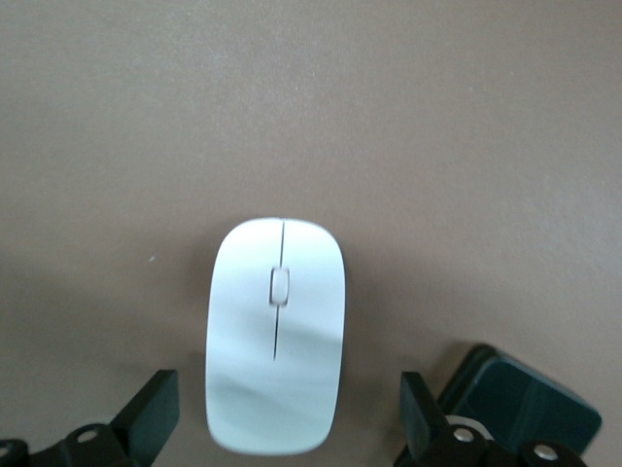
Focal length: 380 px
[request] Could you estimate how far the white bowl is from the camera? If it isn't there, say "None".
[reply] None
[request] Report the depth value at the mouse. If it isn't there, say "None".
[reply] 16.4 cm.
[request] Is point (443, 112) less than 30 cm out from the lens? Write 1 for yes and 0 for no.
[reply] 1
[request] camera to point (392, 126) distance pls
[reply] 16.8 cm.
